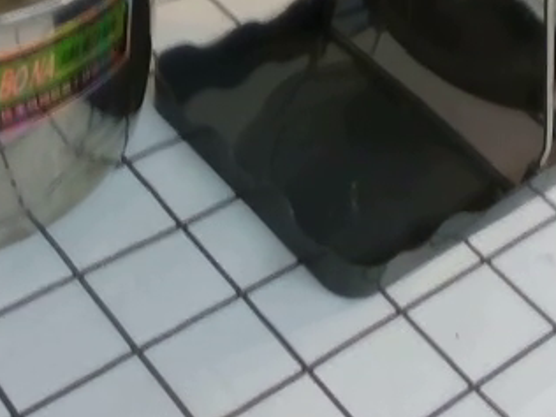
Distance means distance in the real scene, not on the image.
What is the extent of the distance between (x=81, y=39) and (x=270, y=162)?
0.435 ft

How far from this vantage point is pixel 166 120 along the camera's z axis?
18.36 inches

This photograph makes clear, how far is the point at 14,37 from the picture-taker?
0.316 meters

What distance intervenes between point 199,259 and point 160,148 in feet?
0.200

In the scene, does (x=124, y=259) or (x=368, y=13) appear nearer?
(x=124, y=259)

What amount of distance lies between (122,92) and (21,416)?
12.3 cm

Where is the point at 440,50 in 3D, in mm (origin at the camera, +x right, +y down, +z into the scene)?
(70, -68, 460)

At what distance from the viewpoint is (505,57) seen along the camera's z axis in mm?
427

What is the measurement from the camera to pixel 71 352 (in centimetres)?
38.5

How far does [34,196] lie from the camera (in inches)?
15.33

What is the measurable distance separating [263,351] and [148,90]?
0.142 metres

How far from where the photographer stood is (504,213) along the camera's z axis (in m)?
0.457

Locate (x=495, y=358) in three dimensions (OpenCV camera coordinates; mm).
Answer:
(83, 57, 411)

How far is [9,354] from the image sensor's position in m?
0.381

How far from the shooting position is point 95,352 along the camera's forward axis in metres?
0.386

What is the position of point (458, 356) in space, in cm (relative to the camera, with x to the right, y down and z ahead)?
(6.9, 5.7, 40.9)

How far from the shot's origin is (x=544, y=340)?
0.420m

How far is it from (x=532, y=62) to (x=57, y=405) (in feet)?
0.724

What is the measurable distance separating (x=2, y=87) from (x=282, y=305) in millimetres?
141
